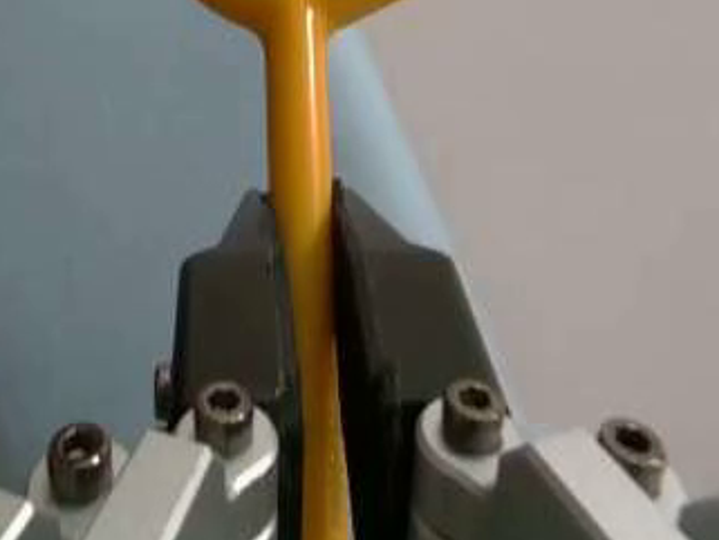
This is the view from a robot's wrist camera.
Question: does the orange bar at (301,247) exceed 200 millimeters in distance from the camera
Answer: no

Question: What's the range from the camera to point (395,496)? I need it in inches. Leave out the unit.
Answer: 3.8

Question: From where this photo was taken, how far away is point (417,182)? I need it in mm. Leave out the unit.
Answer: 690

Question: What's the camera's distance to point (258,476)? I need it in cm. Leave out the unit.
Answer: 8.5

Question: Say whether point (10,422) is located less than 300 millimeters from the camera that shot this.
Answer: no

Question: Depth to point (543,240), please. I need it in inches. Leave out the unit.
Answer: 28.4

